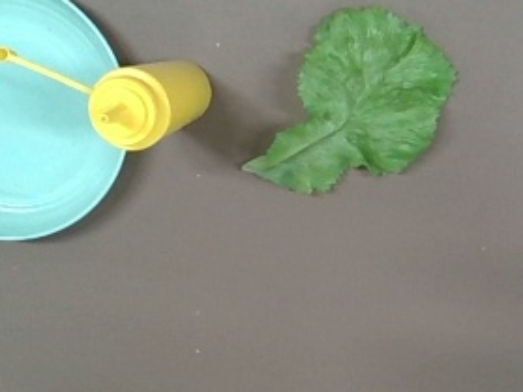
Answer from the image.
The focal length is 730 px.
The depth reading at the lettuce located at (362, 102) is 0.54 m.
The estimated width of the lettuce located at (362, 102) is 0.11 m.
